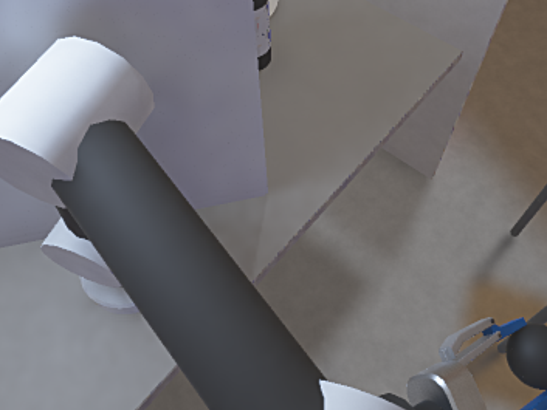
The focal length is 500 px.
Query: Please compare the surface at column 488, row 324 and the surface at column 44, row 212 and say which is nearer to the camera.
Result: The surface at column 488, row 324
Query: Distance of the ball located at column 538, row 356 from the lens?
Result: 51.5 cm
Query: Need to know if the surface at column 251, row 178 is further from the camera than the surface at column 17, row 140. (yes/no)
Result: Yes
Query: what depth is the surface at column 378, row 387 at
Result: 139.6 cm
